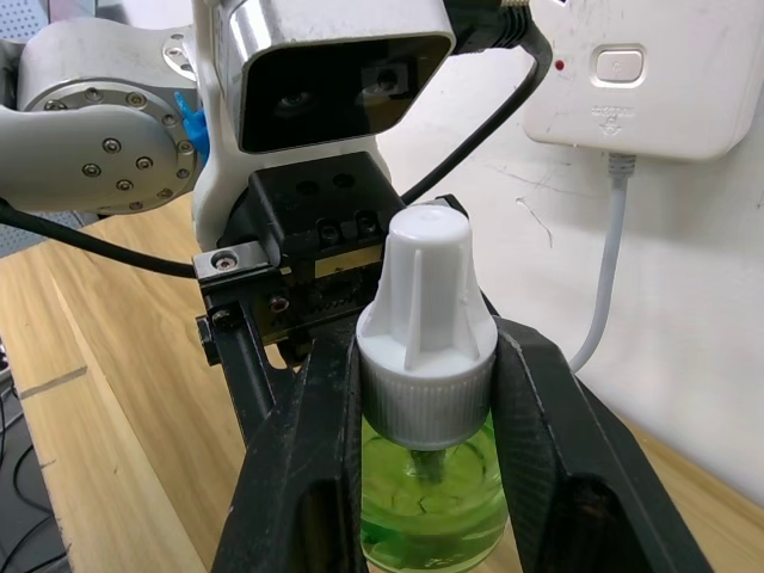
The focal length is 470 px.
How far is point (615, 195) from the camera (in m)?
0.237
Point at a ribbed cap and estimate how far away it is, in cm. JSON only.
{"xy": [426, 313], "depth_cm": 7.6}
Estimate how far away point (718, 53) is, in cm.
17.4
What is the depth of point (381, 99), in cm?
10.1
